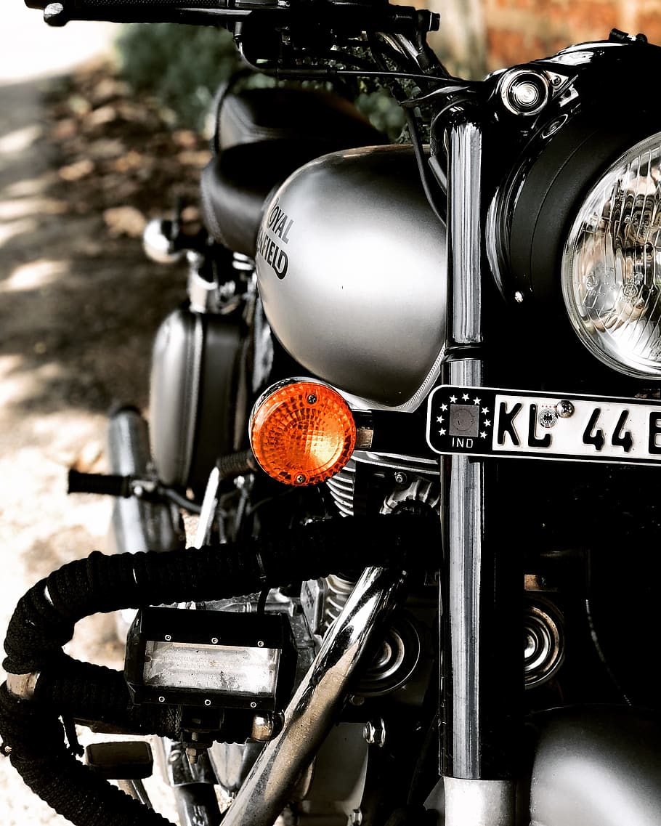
Any idea how wide the turn signal lens near (x=301, y=432) is? Measure in cm. Just the number.
8.3
So how far away from us is the turn signal lens near (x=301, y=432) in this picture? Measure in cm. Just the number.
112.6
